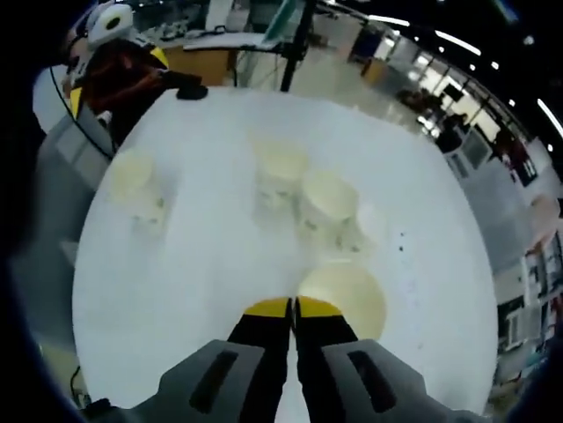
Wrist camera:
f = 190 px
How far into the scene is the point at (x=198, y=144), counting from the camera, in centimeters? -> 31.3 cm
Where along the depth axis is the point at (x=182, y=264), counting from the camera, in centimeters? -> 20.8 cm
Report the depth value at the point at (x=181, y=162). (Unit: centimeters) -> 28.4 cm
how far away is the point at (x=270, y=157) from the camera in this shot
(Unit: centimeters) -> 22.9 cm
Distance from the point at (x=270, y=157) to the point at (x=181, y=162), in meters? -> 0.179 m
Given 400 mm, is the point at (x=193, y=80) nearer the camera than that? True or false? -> false
